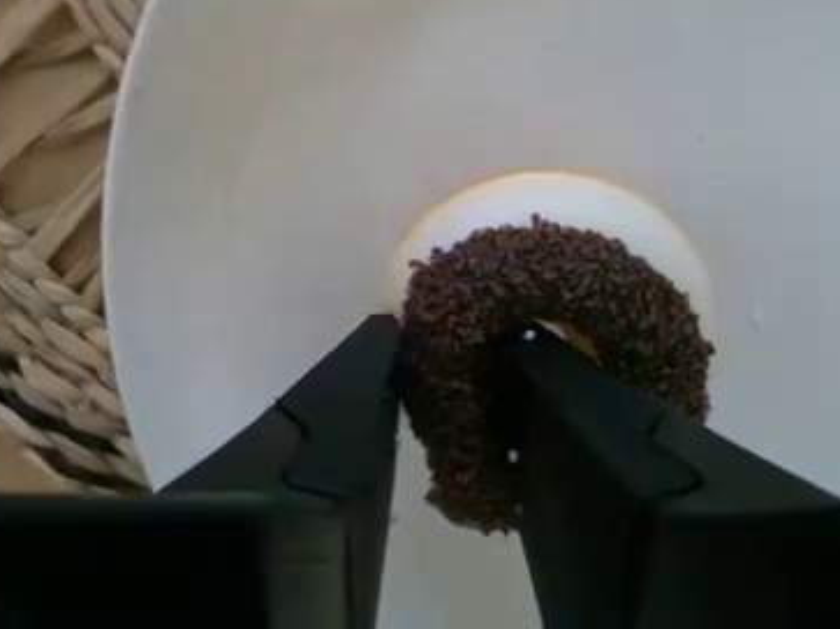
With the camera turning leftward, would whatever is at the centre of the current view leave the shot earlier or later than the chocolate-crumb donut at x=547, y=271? later
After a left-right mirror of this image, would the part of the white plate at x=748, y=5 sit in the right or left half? left
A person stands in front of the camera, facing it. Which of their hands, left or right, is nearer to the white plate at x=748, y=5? left
